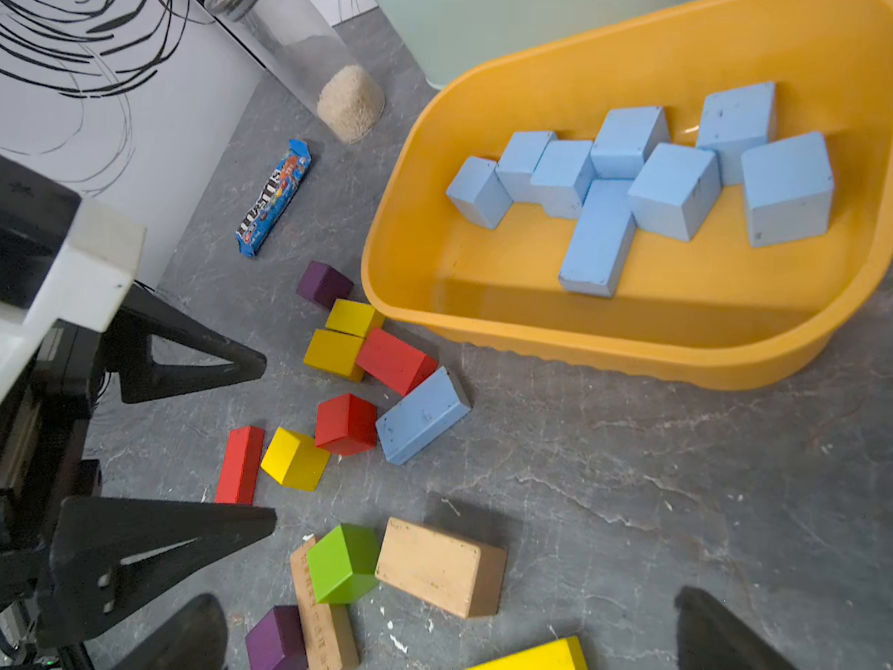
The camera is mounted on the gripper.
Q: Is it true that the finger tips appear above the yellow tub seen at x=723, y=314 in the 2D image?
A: no
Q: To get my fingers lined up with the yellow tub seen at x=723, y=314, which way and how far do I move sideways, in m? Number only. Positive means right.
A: 0.128
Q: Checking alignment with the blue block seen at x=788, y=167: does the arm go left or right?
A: right
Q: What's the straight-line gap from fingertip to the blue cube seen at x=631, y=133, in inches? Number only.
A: 9.5
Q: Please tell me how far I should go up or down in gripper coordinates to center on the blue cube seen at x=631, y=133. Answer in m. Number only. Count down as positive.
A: -0.073
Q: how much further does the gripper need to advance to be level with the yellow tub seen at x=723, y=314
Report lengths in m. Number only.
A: 0.142
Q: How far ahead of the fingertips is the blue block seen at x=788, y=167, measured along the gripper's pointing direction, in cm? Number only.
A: 14.8
